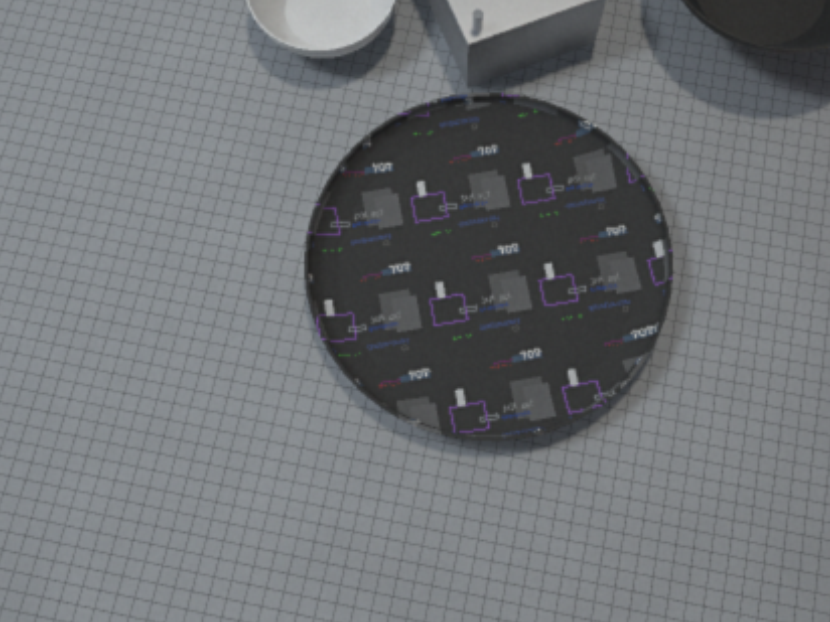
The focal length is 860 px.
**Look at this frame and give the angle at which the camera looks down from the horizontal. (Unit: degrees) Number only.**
73

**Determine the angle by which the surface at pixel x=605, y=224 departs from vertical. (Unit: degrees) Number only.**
90

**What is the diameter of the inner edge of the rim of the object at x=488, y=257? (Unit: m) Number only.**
0.20

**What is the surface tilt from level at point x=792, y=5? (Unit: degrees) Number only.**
0

